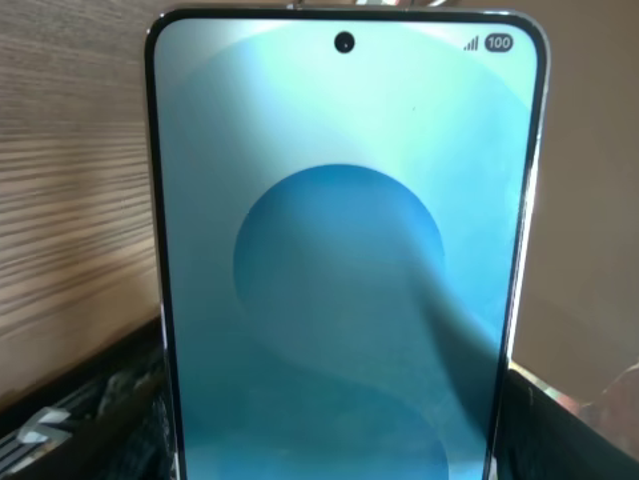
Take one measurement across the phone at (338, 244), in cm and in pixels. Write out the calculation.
Actual span ≈ 6.9 cm
Edge pixels: (157, 244), (525, 244)
Apparent span = 525 − 157 = 368 px
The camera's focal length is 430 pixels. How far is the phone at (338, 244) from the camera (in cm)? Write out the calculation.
Distance from the camera = focal length × actual span ÷ apparent span = 430 × 6.9 ÷ 368 = 8.1 cm
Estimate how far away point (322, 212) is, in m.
0.08
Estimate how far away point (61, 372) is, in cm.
34.3
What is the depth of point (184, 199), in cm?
7.8
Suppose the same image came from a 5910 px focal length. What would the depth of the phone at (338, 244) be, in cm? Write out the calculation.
Distance from the camera = focal length × actual span ÷ apparent span = 5910 × 6.9 ÷ 368 = 110.8 cm
